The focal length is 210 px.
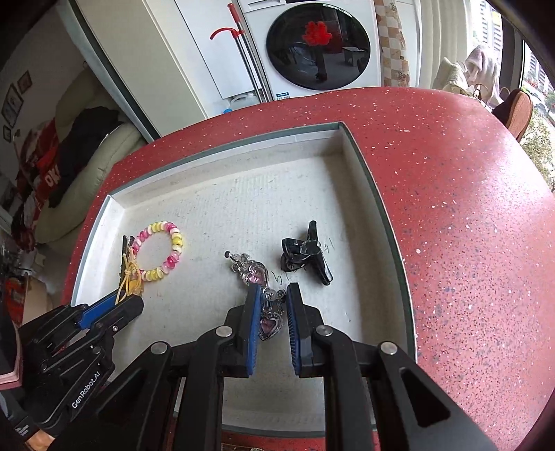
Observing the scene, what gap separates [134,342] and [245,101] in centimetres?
119.7

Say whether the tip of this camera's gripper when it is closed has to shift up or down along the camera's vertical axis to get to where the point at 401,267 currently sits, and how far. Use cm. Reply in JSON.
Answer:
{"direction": "up", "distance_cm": 2.1}

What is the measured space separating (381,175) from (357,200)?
43 millimetres

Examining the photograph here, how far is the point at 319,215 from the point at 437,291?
104mm

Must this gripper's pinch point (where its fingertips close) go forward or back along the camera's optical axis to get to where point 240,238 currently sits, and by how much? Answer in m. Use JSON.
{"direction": "forward", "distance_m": 0.035}

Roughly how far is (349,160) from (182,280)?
0.167 metres

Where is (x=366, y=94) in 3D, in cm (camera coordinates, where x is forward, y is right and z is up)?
(23.5, 13.7, 20.5)

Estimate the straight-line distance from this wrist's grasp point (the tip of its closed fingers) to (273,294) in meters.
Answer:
0.003

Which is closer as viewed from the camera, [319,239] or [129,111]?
[319,239]

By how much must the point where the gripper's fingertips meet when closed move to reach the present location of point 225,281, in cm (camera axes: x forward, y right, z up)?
(2.0, -3.5, 0.4)

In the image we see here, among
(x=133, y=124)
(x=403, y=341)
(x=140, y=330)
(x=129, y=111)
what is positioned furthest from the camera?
(x=133, y=124)

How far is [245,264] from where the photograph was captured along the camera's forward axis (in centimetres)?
14.5

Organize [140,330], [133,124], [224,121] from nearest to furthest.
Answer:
1. [140,330]
2. [224,121]
3. [133,124]

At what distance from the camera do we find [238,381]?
0.112m

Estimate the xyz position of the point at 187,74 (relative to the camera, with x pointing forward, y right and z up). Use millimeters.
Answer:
(612, -335, 641)

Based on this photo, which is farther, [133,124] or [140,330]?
[133,124]

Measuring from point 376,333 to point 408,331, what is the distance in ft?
0.099

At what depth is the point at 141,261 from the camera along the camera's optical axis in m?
0.183

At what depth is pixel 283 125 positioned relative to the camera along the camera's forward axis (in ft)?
0.778

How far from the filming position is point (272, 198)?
0.176m

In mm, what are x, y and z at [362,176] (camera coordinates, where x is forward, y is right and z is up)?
(133, 62, 42)

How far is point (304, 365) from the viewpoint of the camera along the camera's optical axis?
2.42 inches

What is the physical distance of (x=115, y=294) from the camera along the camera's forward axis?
0.152 m

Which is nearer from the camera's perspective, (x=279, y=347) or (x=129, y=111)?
(x=279, y=347)

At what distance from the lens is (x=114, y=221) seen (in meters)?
0.226

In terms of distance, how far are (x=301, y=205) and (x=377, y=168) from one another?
0.081m

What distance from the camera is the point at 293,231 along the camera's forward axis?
155mm
